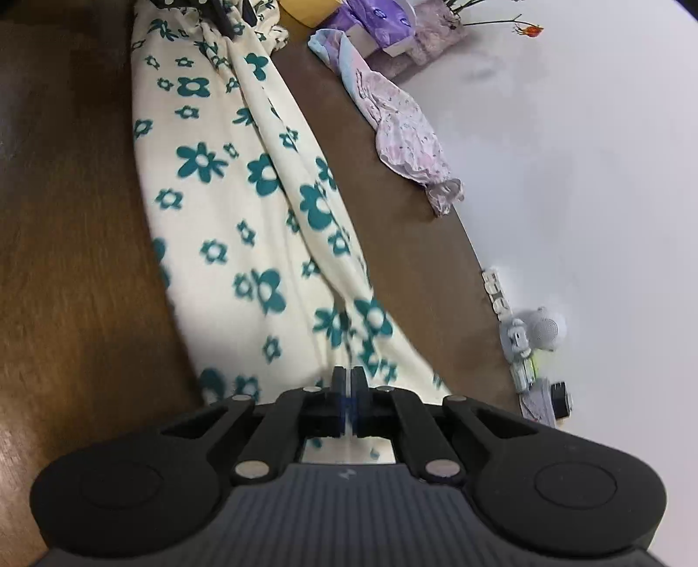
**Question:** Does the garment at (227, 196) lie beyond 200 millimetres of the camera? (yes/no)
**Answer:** No

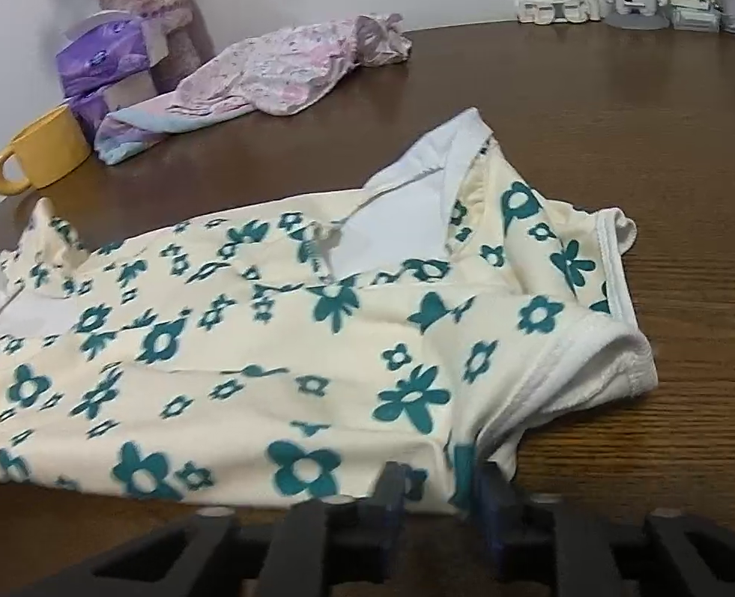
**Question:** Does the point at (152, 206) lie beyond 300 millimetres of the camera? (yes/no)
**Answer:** Yes

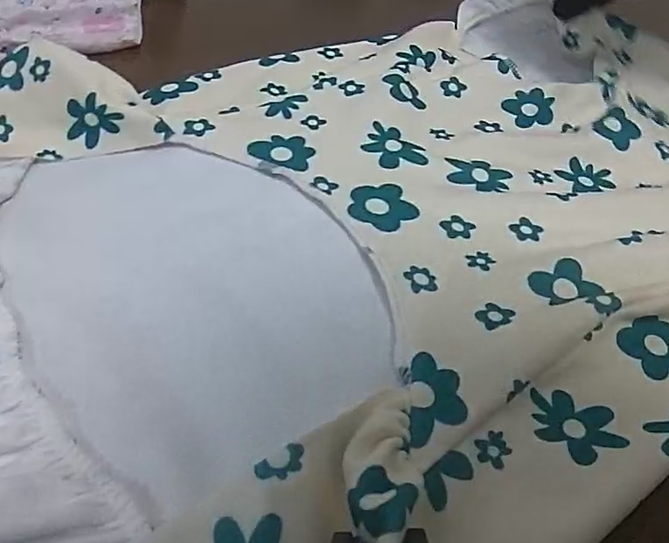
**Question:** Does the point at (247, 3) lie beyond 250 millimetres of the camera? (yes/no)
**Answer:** Yes

